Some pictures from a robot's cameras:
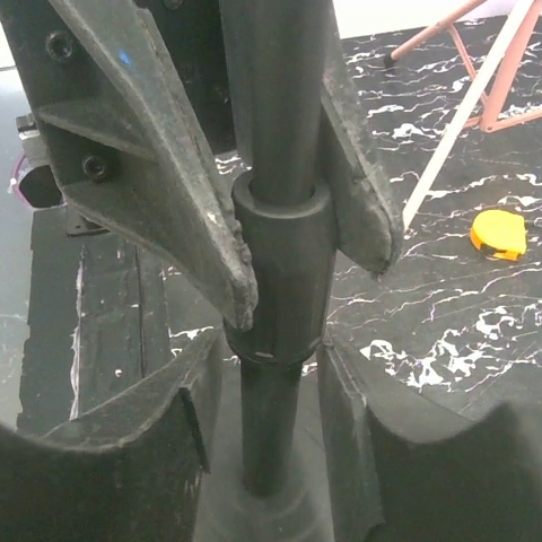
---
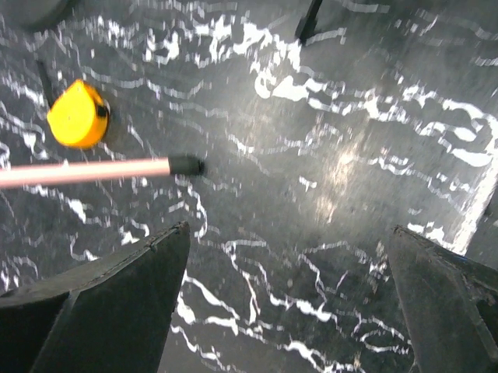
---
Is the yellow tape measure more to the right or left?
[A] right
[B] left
[B]
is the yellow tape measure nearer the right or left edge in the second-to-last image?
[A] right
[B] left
[A]
